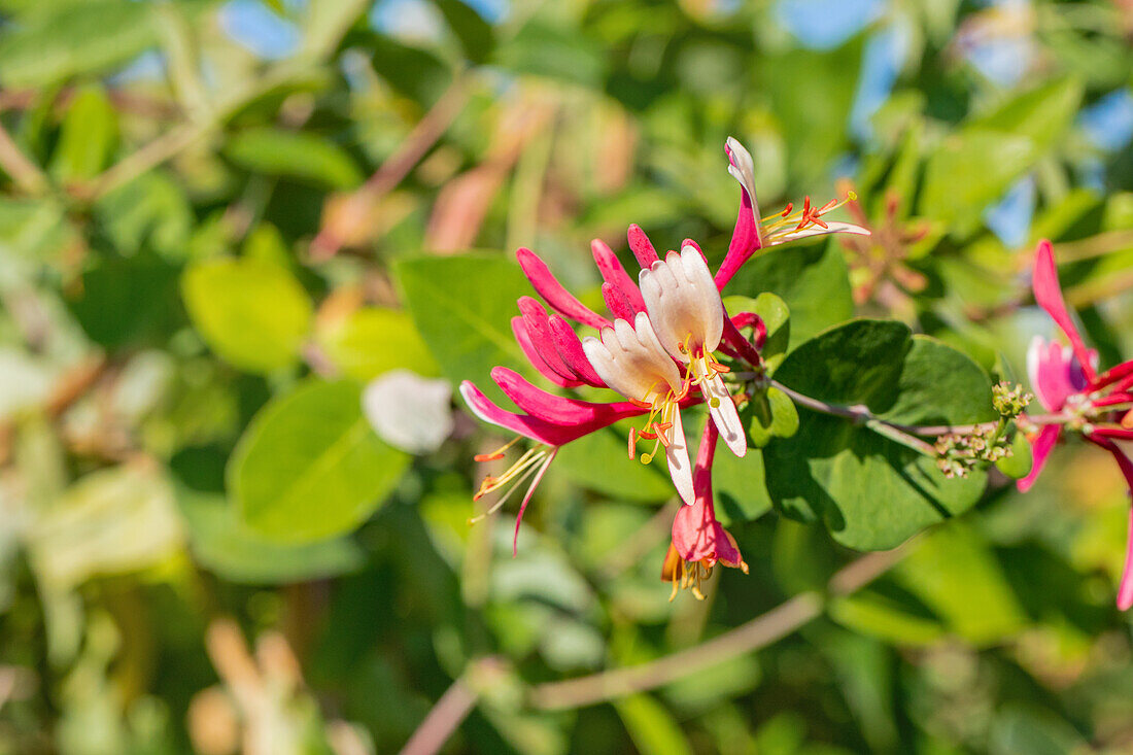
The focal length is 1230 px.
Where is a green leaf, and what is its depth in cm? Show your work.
Pixel: (864, 458)
Opposite edges: (837, 540), (910, 334)
Span in the image = sqrt((910 - 837)^2 + (540 - 334)^2) = 219 px
True span ≈ 4.1 cm
Depth = focal length * true span / span in the image = 1230 * 4.1 / 219 = 23.0 cm
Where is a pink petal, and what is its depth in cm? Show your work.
Pixel: (559, 404)
Opposite edges: (491, 379), (644, 413)
Span in the image = sqrt((644 - 491)^2 + (413 - 379)^2) = 157 px
True span ≈ 2.6 cm
Depth = focal length * true span / span in the image = 1230 * 2.6 / 157 = 20.4 cm
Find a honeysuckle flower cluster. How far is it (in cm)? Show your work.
Pixel: (644, 367)
Opposite edges: (518, 533), (752, 166)
Span in the image = sqrt((752 - 518)^2 + (533 - 166)^2) = 435 px
True span ≈ 7.3 cm
Depth = focal length * true span / span in the image = 1230 * 7.3 / 435 = 20.6 cm
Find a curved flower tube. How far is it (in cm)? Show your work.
Pixel: (699, 530)
Opposite edges: (694, 594), (711, 424)
Span in the image = sqrt((711 - 694)^2 + (594 - 424)^2) = 171 px
True span ≈ 2.9 cm
Depth = focal length * true span / span in the image = 1230 * 2.9 / 171 = 20.9 cm
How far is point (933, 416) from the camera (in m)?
0.234
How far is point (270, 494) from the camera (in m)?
0.322
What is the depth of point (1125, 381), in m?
0.224
